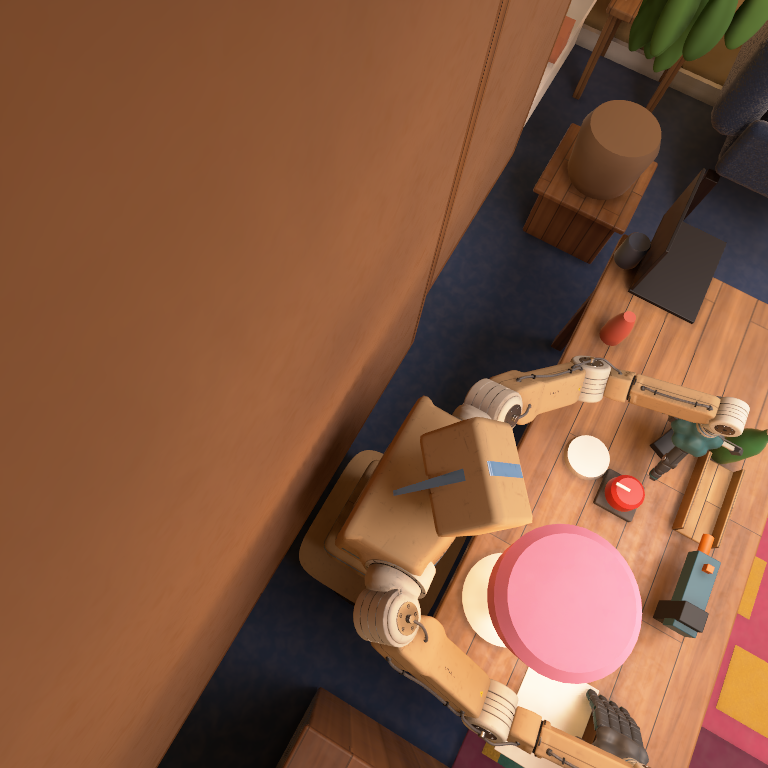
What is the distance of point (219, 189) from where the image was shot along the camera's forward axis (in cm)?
37.5

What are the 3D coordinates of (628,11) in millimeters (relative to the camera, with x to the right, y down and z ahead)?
(1084, -1652, 2608)

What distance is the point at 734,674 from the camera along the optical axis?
2159 millimetres

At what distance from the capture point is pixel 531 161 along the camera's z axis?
294.5 centimetres

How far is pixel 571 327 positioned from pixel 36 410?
2.298 meters

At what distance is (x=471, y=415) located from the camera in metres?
1.215

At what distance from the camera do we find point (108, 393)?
0.377m

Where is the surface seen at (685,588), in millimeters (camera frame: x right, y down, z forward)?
(738, 500, 1439)

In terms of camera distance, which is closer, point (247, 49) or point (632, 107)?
point (247, 49)

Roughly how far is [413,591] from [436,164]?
75.0 cm

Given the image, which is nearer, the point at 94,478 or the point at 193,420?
the point at 94,478

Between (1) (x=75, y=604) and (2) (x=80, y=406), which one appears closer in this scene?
(2) (x=80, y=406)

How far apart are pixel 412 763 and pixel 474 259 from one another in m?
1.997

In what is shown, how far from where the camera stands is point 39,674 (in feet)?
1.646

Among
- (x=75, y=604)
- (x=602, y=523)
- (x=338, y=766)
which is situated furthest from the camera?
(x=602, y=523)

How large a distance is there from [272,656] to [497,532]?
105.8 cm

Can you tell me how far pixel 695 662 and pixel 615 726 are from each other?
0.325m

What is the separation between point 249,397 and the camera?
25.23 inches

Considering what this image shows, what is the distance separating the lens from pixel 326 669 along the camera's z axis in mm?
2113

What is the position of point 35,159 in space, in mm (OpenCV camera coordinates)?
(-141, -91, 239)

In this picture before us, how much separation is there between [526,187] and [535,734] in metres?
2.415

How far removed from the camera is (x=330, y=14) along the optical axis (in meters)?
0.391

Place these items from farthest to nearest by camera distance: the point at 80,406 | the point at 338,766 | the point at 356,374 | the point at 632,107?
the point at 632,107, the point at 338,766, the point at 356,374, the point at 80,406
